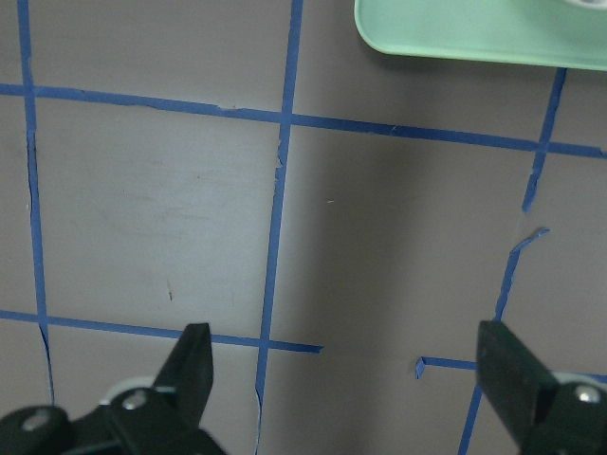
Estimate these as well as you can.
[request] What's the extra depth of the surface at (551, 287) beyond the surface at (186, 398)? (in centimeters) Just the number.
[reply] 33.4
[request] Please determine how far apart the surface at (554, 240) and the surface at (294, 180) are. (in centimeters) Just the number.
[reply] 26.2
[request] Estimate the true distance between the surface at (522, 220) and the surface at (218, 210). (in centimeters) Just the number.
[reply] 29.6
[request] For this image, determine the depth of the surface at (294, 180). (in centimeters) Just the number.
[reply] 42.5
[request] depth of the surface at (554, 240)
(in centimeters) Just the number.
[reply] 43.6
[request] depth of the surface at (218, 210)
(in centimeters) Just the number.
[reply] 43.5
